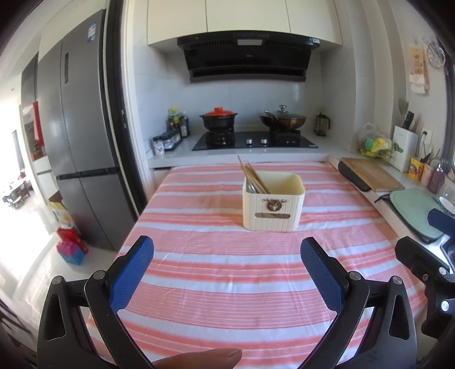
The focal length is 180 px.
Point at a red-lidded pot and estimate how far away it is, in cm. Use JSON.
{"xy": [220, 119], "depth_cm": 103.3}
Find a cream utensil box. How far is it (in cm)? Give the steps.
Location: (277, 212)
Endpoints: (242, 200), (303, 202)
Span in the image = √((303 - 242)² + (202 - 200)²) = 61 px
True span ≈ 15.7 cm
Distance = focal length × true span / span in the image = 180 × 15.7 / 61 = 46.3 cm
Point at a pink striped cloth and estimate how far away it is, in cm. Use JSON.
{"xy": [218, 283], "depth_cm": 34.4}
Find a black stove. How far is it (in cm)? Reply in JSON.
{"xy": [212, 140], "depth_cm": 108.5}
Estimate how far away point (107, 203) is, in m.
1.013
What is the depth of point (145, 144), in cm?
89.5
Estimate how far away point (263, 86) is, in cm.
120.6
